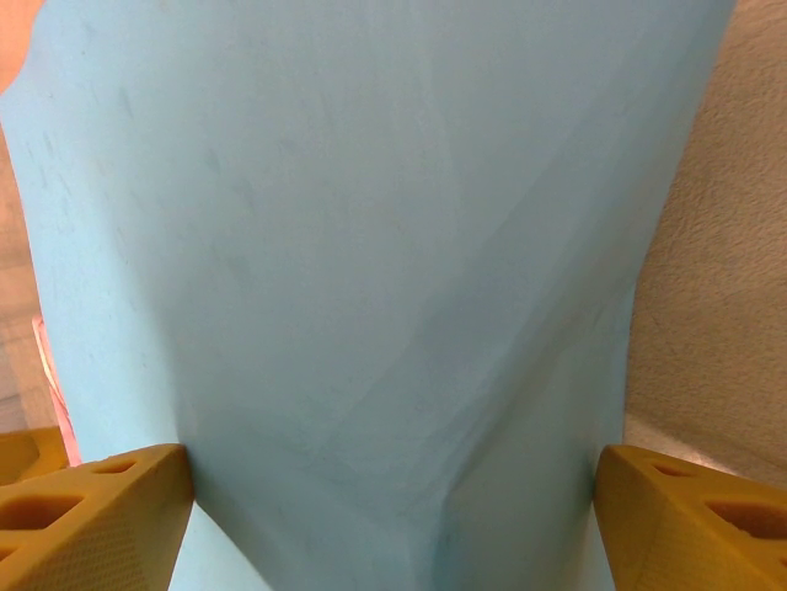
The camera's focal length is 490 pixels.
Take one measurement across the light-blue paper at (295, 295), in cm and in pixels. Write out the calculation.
Actual size ≈ 14.1 cm
Endpoints: (41, 295), (632, 295)
Apparent size = 632 - 41 = 591 px
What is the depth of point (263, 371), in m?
0.08
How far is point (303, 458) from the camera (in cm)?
8.4
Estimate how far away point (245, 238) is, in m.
0.08
